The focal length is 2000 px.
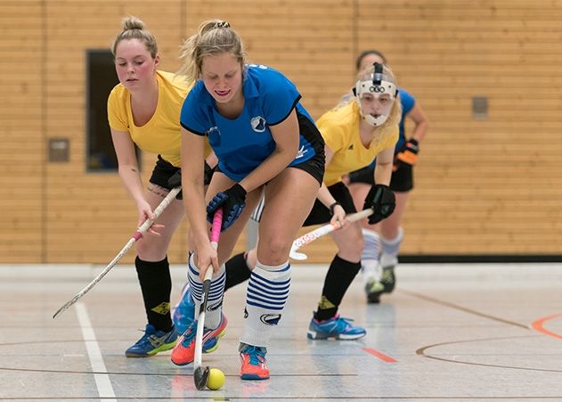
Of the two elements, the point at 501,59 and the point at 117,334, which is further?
the point at 501,59

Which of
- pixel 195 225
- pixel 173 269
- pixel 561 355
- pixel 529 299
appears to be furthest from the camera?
pixel 173 269

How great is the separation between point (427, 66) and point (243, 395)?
1449cm

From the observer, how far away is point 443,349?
9211 mm

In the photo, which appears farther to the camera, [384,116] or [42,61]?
[42,61]

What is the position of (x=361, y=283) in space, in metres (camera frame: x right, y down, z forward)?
(0.72, 0.75, 18.08)

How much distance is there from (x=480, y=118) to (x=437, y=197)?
3.23 ft

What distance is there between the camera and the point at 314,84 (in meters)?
20.9

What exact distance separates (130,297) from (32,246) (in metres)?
5.22

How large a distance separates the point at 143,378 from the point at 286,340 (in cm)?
253

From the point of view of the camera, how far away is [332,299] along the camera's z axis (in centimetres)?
1012

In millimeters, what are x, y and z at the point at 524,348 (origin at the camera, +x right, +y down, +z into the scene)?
(1122, 682, 9242)

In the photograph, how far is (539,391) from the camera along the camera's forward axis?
6930mm

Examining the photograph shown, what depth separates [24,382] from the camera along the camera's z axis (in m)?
7.23

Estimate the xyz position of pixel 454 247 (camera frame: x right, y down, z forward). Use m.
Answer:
(1.82, 0.49, 20.98)

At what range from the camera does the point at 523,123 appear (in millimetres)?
21219

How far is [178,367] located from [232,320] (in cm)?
385

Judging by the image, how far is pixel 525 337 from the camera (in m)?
10.2

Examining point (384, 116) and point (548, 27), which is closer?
point (384, 116)

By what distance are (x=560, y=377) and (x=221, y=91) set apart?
68.3 inches

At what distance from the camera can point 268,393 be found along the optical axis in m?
6.80

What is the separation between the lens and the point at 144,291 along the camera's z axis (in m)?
8.77

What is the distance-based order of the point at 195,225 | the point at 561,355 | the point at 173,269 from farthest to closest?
the point at 173,269 > the point at 561,355 > the point at 195,225
